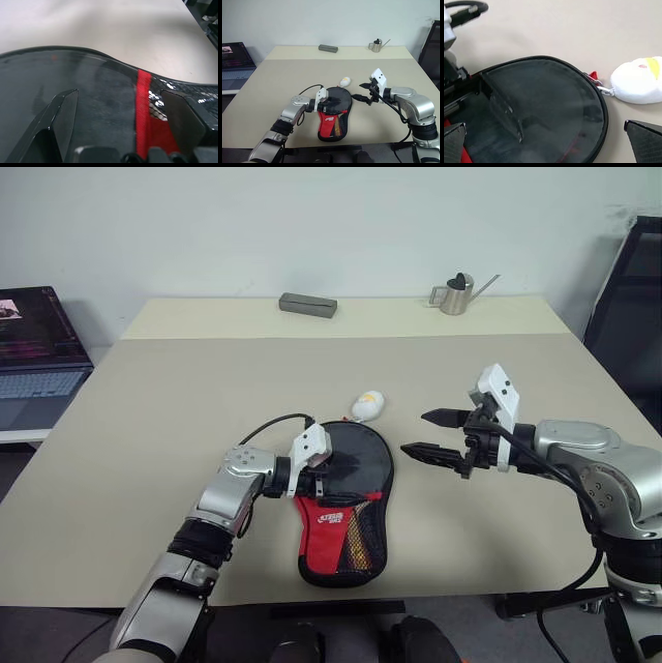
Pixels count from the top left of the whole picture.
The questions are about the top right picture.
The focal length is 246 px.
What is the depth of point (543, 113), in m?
0.264
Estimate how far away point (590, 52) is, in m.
0.331
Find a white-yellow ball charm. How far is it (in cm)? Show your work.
Position in the image: (649, 79)
Endpoints: (645, 58), (650, 103)
Apparent span = √((650 − 645)² + (103 − 58)²) = 45 px
True span ≈ 4.8 cm
Distance = focal length × true span / apparent span = 246 × 4.8 / 45 = 26.2 cm
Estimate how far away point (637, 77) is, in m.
0.250
